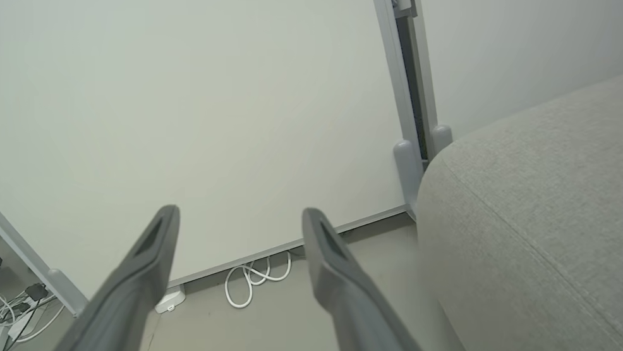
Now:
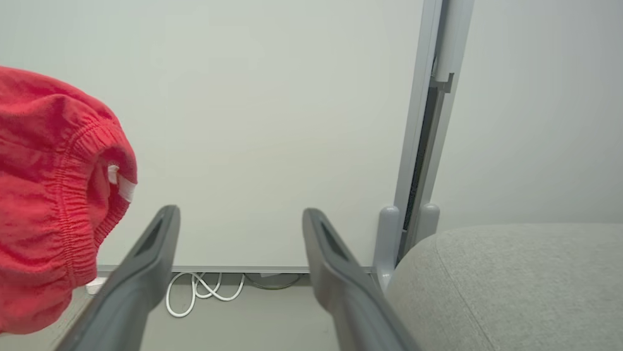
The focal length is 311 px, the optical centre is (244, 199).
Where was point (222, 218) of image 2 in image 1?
[250, 207]
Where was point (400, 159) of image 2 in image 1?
[394, 95]
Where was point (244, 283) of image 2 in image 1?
[291, 259]
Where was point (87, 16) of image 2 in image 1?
[75, 74]
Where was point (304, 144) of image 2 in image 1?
[299, 114]
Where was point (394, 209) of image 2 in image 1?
[405, 142]
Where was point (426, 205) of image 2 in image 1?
[435, 128]
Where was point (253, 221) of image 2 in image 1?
[278, 199]
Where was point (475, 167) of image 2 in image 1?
[469, 76]
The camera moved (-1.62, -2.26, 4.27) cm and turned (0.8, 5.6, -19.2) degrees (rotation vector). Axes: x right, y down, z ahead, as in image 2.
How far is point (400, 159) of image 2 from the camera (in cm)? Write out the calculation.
Same point in image 1: (394, 95)
Lens distortion: small
With the camera's turn undone = (394, 95) rotated by (-0.8, -5.6, 19.2) degrees = (382, 152)
Parallax in x = 382 − 400 = -18 px
Pixels from centre = 382 − 244 = 138 px
Depth = (focal length × move right − pixels from centre × move ahead) / parallax = (311 × (-1.62) − 138 × 4.27) / (-18) = (-503.82 − 589.26) / (-18) = -1093.08 / (-18) = 60.7 cm
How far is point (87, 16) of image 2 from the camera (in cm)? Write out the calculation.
Same point in image 1: (75, 74)
Lens distortion: small
With the camera's turn undone = (75, 74) rotated by (-0.8, -5.6, 19.2) degrees = (89, 17)
Parallax in x = 89 − 87 = 2 px, too small to triangulate
Estimated depth ≈ 53.6 cm
